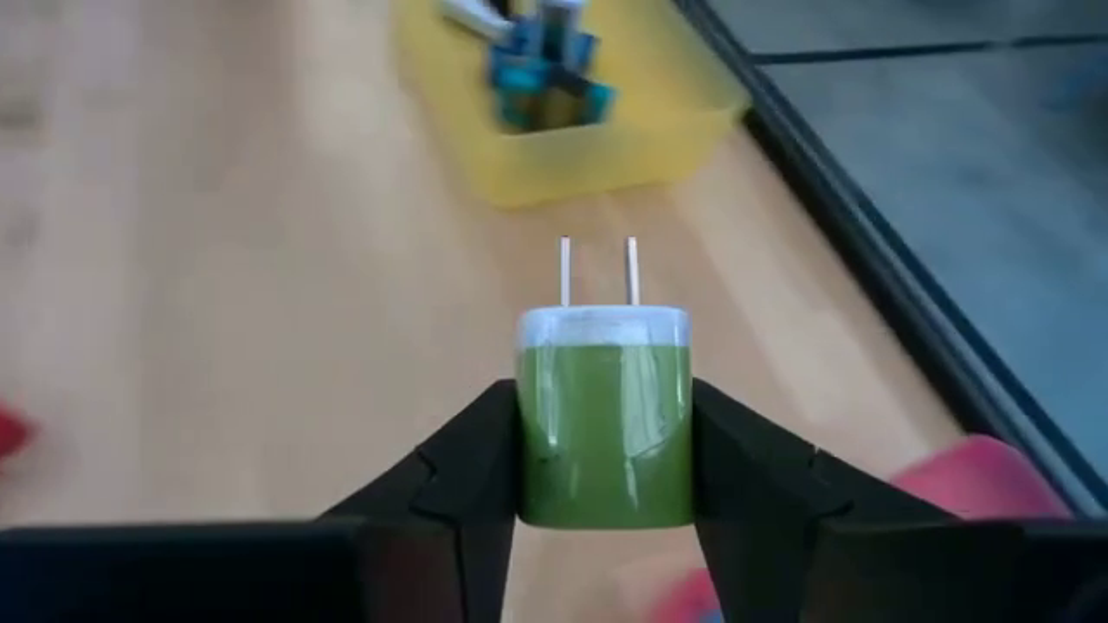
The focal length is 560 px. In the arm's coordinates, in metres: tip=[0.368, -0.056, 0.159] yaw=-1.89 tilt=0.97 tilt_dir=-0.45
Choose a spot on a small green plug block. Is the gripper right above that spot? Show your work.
Small green plug block: at (605, 424)
Going straight down, the gripper lands at: (606, 405)
Error right in the picture ≈ -0.006 m
Error up in the picture ≈ -0.011 m
Picture right, in the arm's axes = (cos(yaw), sin(yaw)) = (cos(-1.89), sin(-1.89)) = (-0.314, -0.949)
Picture up, in the arm's axes = (-sin(yaw), cos(yaw)) = (0.949, -0.314)
Move = error right × picture right + error up × picture up = -0.006 × (-0.314, -0.949) + (-0.011) × (0.949, -0.314) = (-0.009, 0.009) m
New position = tip + move = (0.368, -0.056) + (-0.009, 0.009) = (0.359, -0.047) m
Length of the move = √((-0.009)² + 0.009²) = 0.013 m
Lined up (within 0.02 m)? 0.013 < 0.02, so yes
